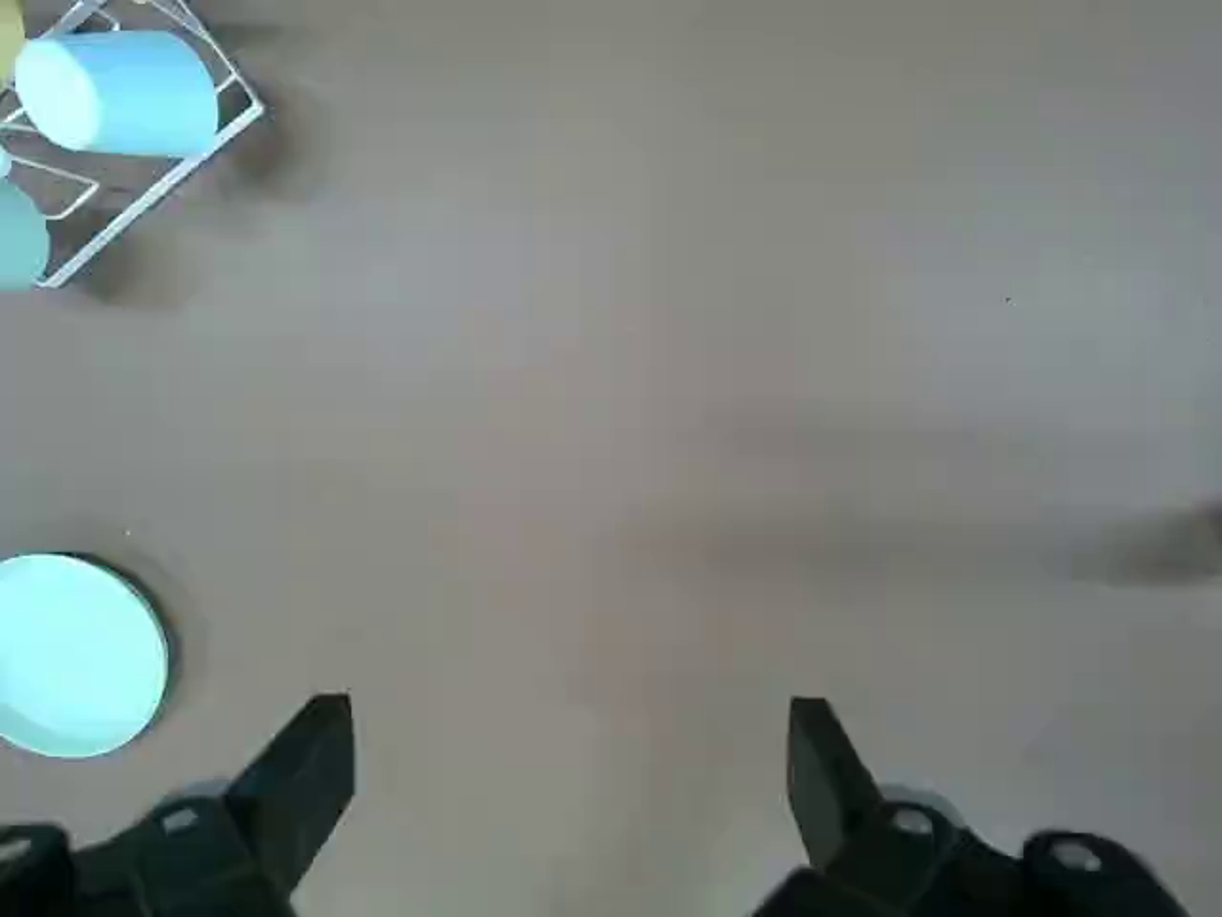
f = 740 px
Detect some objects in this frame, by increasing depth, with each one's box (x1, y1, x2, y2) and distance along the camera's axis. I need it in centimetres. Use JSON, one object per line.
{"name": "blue cup", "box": [13, 31, 220, 157], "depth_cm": 47.1}
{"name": "light blue plate", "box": [0, 554, 170, 758], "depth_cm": 65.2}

